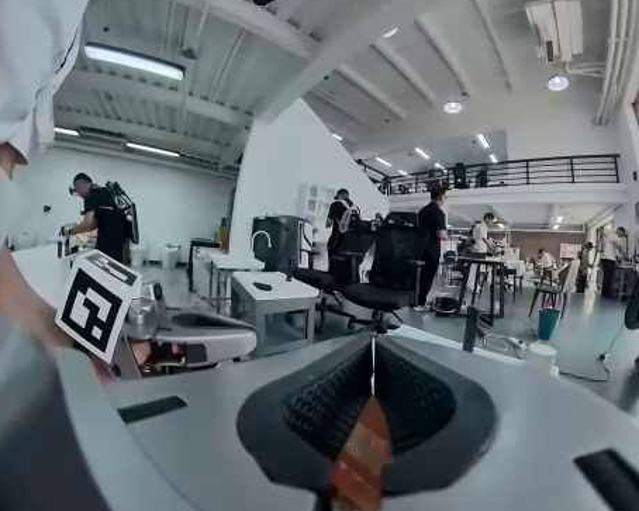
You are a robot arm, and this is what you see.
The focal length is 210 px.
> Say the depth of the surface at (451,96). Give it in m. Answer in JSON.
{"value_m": 5.41}
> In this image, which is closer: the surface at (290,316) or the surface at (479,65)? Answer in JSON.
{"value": "surface at (290,316)"}
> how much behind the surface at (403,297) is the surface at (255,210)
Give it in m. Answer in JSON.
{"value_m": 1.71}
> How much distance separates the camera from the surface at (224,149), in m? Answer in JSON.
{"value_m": 4.61}
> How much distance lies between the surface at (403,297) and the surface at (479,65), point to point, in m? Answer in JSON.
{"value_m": 7.28}
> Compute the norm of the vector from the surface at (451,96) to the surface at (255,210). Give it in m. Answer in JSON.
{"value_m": 7.81}
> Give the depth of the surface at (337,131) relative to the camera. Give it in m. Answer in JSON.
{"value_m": 8.40}
